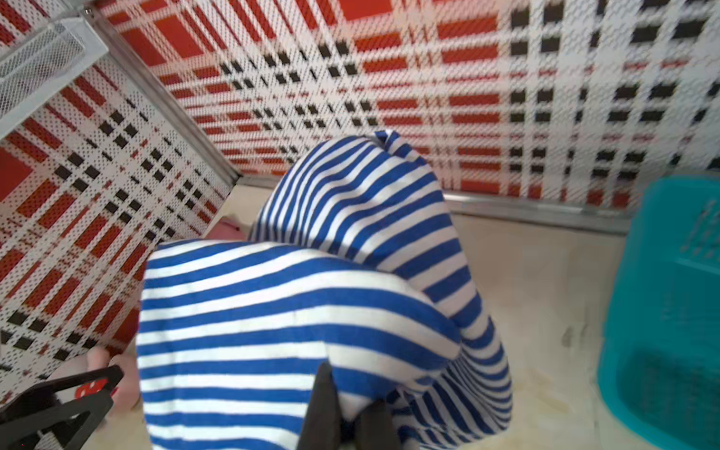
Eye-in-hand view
Judging from the image, how far is the surface at (597, 190) from the surface at (211, 0) (millimeters)?
618mm

Judging from the image, how far is the surface at (516, 38) from the surface at (316, 191) (millimeters)?
340mm

Judging from the image, how far is the surface at (392, 421) from the surface at (361, 354) (millimeters)?
15mm

Am I right that the surface at (516, 38) is closer to the camera than the surface at (361, 354), or not? (yes/no)
no

Is the surface at (316, 191) at less than 70mm from the camera? (yes/no)
no

Tell me the distance from the viewpoint to the surface at (211, 0). (in millimeters)
443mm

between the surface at (597, 190) and the surface at (392, 421) which is further from camera
the surface at (597, 190)

Compute the depth of the surface at (273, 340) in camera coordinates. (in millimeters)
110mm

